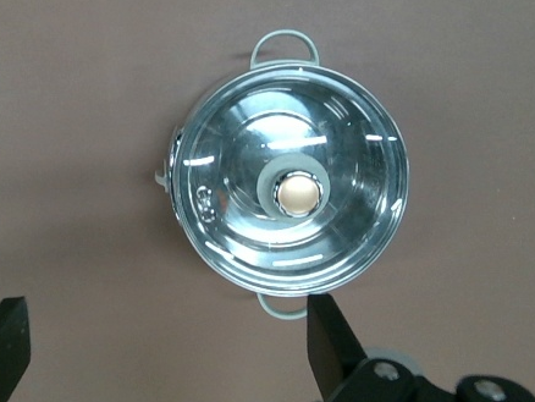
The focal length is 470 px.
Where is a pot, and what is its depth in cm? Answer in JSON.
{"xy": [285, 179], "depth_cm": 43.6}
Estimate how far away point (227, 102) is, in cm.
49.2
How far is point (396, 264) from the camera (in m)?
0.620
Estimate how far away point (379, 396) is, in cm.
9.6
